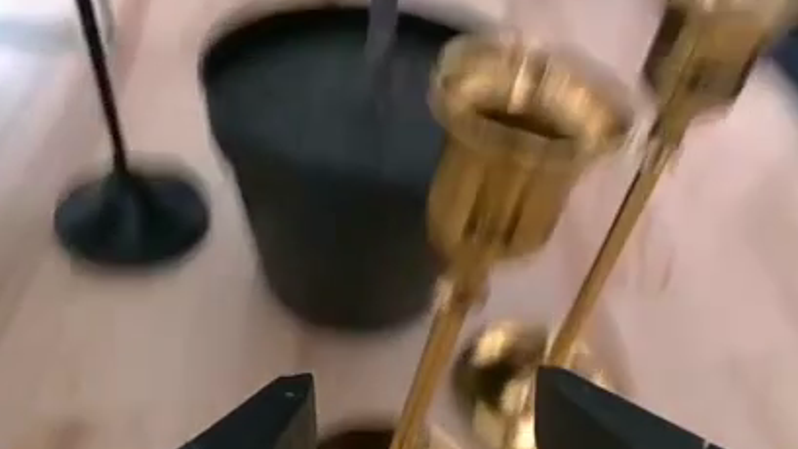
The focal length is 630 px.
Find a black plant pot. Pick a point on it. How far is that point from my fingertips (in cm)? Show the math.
Where the fingertips would meet: pixel (430, 399), depth ≈ 11.0 cm
Black plant pot: pixel (330, 139), depth ≈ 21.3 cm
Ahead = object depth − fingertip depth = 21.3 − 11.0 = 10.3 cm
Right of the fingertips ≈ -2.4 cm
Down from the fingertips ≈ -6.9 cm
Distance = √(ahead² + right² + down²) = √(10.3² + (-2.4)² + (-6.9)²) = 12.6 cm
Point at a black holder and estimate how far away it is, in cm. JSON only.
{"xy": [129, 215], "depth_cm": 27.8}
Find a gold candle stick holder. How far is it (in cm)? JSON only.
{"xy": [533, 120], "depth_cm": 10.5}
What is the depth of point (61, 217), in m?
0.28
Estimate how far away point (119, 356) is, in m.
0.25
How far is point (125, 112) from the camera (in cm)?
35.3
